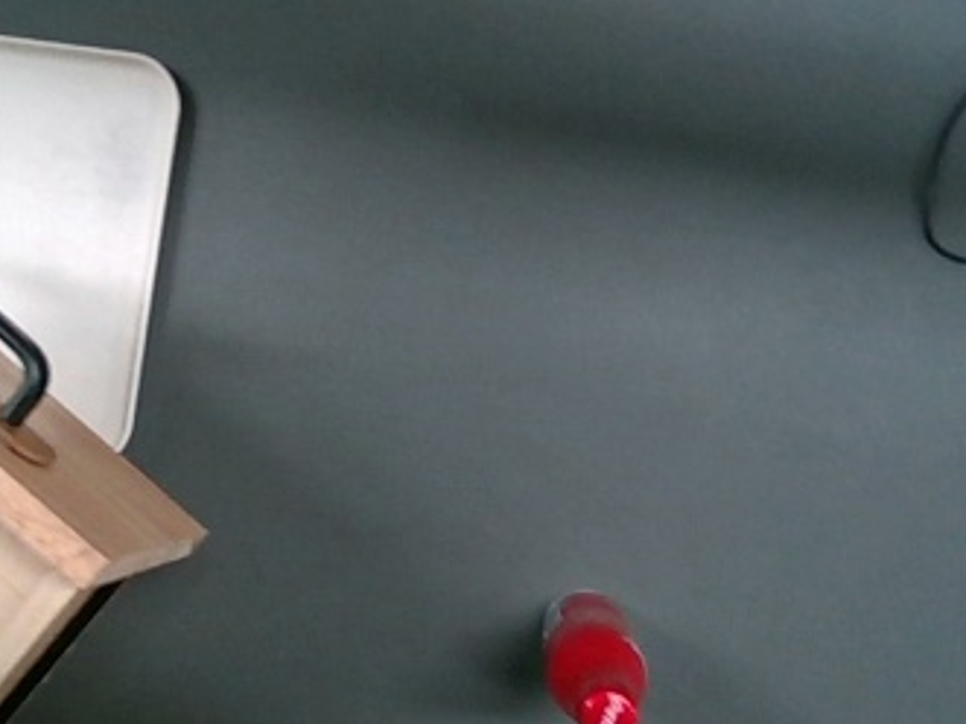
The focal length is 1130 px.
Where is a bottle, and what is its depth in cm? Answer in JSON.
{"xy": [590, 658], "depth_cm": 56.3}
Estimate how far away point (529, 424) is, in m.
0.705
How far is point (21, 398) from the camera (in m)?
0.451
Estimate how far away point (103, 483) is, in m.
0.503
